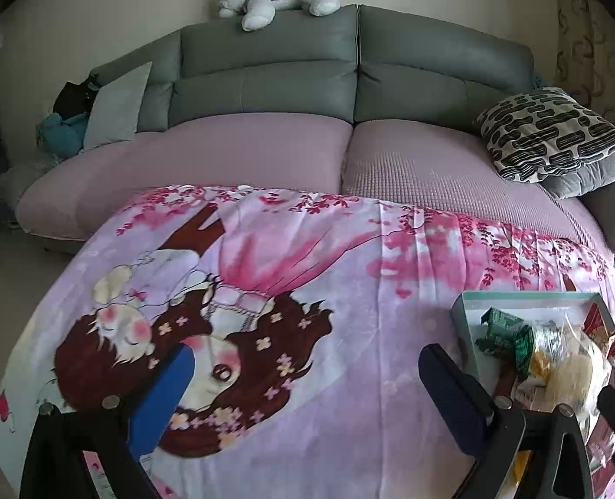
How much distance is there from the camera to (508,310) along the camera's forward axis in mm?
241

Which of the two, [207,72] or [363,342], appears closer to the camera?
[363,342]

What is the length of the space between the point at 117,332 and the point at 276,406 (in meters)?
0.195

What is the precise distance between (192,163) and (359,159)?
387 millimetres

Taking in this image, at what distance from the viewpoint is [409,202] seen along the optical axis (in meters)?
0.424

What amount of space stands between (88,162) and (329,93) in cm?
96.8

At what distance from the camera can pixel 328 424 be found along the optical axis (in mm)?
178

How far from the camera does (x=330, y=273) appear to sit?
29.8cm

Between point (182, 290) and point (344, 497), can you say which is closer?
point (344, 497)

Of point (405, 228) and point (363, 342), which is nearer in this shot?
point (363, 342)

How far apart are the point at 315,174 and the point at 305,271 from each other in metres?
0.282

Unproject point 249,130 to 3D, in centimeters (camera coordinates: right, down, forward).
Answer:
(-16.5, -34.7, 70.6)

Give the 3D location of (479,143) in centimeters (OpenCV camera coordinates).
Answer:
(50.3, -32.3, 62.1)

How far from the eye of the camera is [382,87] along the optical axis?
2.597 ft

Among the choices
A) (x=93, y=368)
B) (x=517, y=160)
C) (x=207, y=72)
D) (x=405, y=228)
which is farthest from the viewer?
(x=207, y=72)

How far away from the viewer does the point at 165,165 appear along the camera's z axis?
58.0 centimetres

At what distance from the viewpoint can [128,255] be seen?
0.315 m

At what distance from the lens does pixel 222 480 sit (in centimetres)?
13.9

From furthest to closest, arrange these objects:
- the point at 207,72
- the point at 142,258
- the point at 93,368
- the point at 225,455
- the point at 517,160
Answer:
the point at 207,72 > the point at 517,160 > the point at 142,258 > the point at 93,368 > the point at 225,455

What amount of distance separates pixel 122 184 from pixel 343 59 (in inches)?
33.96

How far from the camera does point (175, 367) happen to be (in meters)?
0.088

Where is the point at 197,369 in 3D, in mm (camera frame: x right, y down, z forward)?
(-103, 109, 213)

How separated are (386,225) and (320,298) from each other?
0.152 metres
